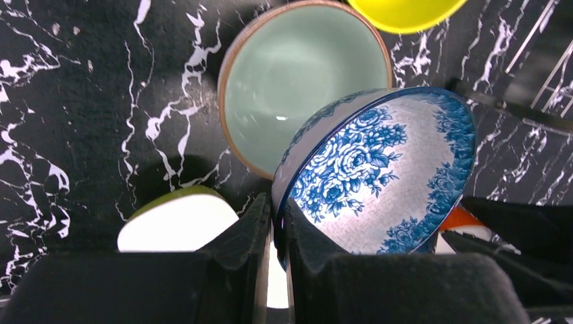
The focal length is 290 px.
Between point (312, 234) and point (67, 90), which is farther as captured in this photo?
point (67, 90)

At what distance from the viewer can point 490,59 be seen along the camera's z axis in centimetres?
32.2

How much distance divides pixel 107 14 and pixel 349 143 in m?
0.188

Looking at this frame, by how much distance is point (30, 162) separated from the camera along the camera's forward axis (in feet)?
0.762

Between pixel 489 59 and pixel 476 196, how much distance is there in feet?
0.708

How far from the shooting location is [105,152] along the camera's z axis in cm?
24.6

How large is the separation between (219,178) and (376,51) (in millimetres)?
185

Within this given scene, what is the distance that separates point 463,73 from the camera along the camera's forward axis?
1.053ft

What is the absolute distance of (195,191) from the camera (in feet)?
0.807

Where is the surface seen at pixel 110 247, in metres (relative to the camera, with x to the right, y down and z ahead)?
(-0.173, 0.084, 0.293)

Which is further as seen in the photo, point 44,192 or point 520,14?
point 520,14

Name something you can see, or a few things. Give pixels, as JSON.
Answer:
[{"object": "tan-rimmed bowl", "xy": [297, 81]}]

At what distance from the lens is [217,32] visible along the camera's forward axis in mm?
228

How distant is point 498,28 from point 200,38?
1.007 ft

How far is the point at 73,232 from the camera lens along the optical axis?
0.274 meters

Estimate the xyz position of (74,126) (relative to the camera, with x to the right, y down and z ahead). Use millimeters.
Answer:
(-164, -30, 230)

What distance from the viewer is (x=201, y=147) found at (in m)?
0.271

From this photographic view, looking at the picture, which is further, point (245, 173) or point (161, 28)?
point (245, 173)
